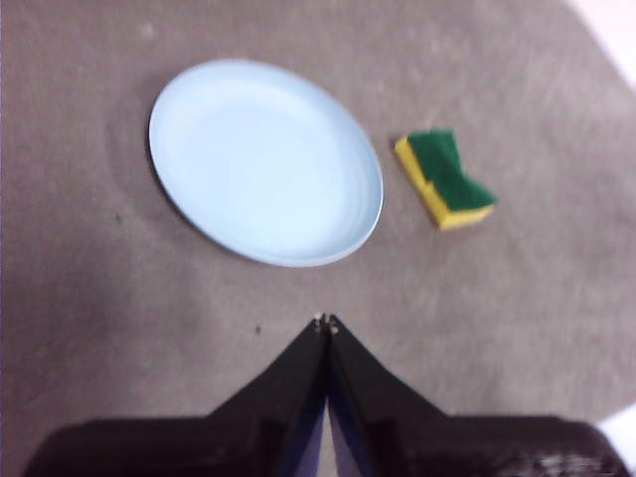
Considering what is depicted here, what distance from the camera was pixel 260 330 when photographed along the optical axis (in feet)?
1.058

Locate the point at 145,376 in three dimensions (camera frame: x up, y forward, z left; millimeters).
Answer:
(-84, 277, 110)

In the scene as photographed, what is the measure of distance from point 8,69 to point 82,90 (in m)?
0.050

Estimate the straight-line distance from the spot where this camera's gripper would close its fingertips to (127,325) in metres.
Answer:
0.198

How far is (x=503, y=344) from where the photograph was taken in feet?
1.386

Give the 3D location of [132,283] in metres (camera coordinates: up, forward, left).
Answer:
(-0.029, 0.298, 0.127)

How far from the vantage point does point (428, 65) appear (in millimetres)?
595

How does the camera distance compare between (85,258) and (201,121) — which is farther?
(201,121)

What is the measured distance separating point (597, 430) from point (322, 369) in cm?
6.4

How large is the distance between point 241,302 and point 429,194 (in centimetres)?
21.7

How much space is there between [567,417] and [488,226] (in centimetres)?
19.9

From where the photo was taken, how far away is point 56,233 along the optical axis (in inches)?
11.48

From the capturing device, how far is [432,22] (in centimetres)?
65.6

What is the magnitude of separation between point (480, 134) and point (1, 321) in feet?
1.721

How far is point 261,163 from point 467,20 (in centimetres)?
50.8

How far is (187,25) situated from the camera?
0.435 metres

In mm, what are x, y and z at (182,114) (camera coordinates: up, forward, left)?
(100, 363, 115)

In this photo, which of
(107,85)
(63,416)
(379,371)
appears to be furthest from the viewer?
(107,85)

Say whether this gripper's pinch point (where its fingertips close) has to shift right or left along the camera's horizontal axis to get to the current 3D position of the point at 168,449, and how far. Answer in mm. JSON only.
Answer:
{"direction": "left", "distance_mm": 18}

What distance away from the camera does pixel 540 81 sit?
28.30 inches

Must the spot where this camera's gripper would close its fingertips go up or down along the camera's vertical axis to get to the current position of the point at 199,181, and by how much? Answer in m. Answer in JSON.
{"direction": "up", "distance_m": 0.072}

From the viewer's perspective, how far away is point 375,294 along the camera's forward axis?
1.251 ft

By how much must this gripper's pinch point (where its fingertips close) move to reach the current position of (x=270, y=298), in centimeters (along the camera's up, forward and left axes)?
(-1.7, 20.4, 4.1)

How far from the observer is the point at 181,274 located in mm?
315

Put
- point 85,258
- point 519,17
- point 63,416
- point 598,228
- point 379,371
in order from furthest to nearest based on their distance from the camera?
point 519,17, point 598,228, point 85,258, point 63,416, point 379,371

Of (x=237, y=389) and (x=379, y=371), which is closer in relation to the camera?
(x=379, y=371)

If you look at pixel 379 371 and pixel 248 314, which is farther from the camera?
pixel 248 314
